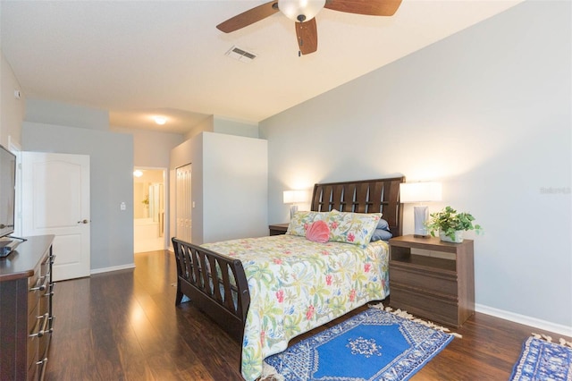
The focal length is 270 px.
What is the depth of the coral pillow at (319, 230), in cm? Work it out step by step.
Opposite edges: (305, 231), (330, 231)
Physical span ≈ 29.4 cm
Span in pixels = 330 - 305 = 25 px
Distance = focal length · physical span / span in pixels = 270 · 29.4 / 25 = 317.5 cm
